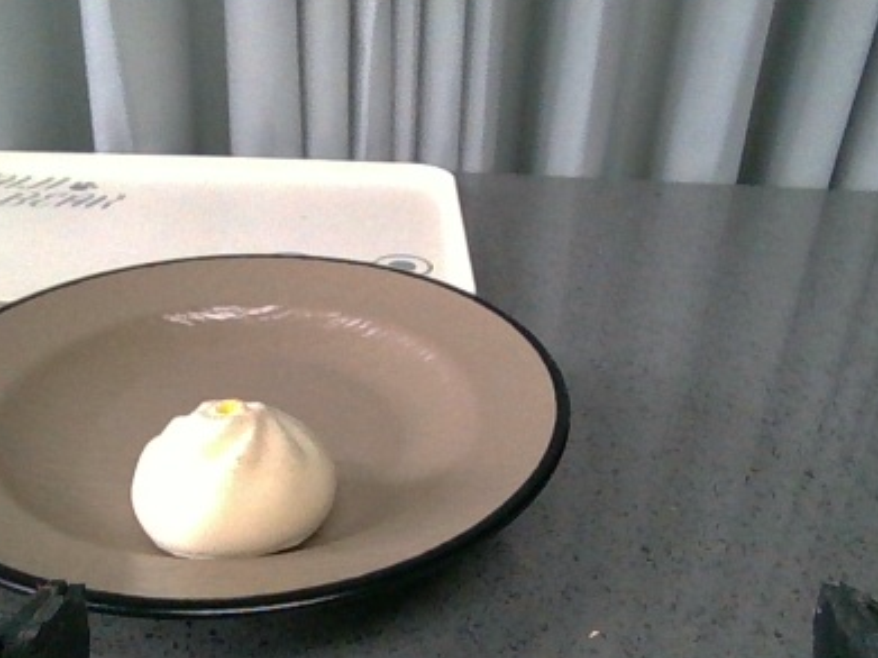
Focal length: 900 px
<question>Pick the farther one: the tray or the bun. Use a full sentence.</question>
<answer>Of the tray and the bun, the more distant from the viewpoint is the tray.</answer>
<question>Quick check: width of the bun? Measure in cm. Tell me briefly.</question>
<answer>The real width of the bun is roughly 6 centimetres.</answer>
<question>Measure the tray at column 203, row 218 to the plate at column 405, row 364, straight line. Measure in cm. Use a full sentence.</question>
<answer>The vector from the tray to the plate has a length of 30 centimetres.</answer>
